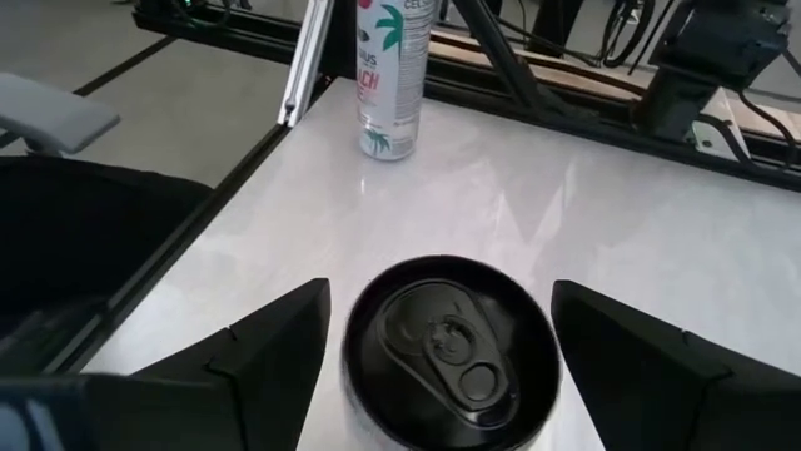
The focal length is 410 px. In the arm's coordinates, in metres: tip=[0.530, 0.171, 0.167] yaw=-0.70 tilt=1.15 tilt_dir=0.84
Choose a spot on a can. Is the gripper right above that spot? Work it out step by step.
Can: at (393, 20)
Going straight down, the gripper lands: below the image
Gap right in the image ≈ -0.019 m
Gap up in the image ≈ 0.243 m
Image right, in the arm's axes = (cos(yaw), sin(yaw)) = (cos(-0.70), sin(-0.70)) = (0.765, -0.644)
Image up, in the arm's axes = (-sin(yaw), cos(yaw)) = (0.644, 0.765)
Move = gap right × image right + gap up × image up = -0.019 × (0.765, -0.644) + 0.243 × (0.644, 0.765) = (0.142, 0.198) m
Goal = tip + move = (0.530, 0.171) + (0.142, 0.198) = (0.672, 0.369) m
Distance to move = √(0.142² + 0.198²) = 0.244 m
Lined up (within 0.02 m)? 0.244 ≥ 0.02, so no
